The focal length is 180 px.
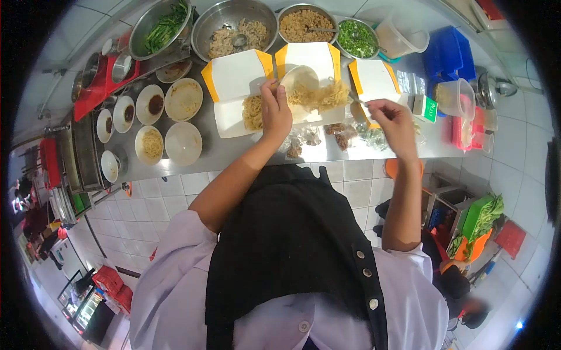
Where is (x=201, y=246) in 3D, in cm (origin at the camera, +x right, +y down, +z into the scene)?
(-14.0, 10.9, 26.6)

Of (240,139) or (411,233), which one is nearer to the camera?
(411,233)

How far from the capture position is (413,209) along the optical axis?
322mm

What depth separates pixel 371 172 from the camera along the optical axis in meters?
1.547

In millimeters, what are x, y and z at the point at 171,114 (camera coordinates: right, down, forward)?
(-410, -245, 524)

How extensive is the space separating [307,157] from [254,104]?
26.2 cm

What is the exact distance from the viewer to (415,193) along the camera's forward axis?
313 millimetres

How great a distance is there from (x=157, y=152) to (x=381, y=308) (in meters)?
0.783

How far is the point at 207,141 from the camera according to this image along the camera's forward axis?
1.976ft

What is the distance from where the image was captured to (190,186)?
4.971ft

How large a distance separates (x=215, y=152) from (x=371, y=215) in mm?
1689

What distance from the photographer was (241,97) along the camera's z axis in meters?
0.542

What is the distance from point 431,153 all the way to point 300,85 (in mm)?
847

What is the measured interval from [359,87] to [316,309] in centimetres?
63.6

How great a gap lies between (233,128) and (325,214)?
428 mm

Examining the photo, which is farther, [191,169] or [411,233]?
[191,169]

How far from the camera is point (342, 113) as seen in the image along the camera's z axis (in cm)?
54.7

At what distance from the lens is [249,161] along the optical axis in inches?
16.13

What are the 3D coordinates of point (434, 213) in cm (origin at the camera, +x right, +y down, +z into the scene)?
(122.8, 25.6, 107.4)

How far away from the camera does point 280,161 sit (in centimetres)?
63.9
